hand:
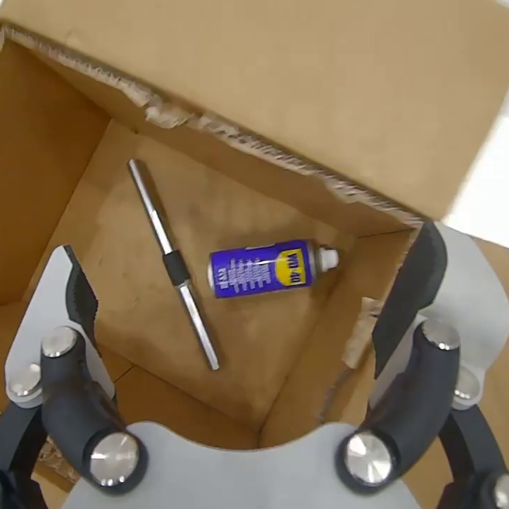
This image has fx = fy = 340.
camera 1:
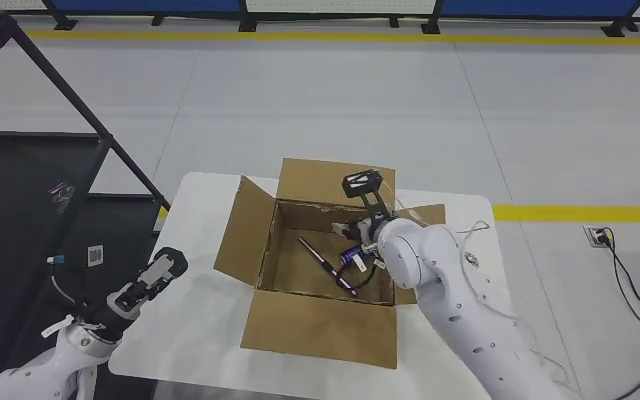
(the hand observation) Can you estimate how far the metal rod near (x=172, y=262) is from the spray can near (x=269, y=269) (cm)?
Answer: 9.8 cm.
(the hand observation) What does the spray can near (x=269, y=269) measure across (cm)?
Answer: 4.0 cm.
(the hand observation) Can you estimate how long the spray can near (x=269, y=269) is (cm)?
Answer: 9.6 cm.
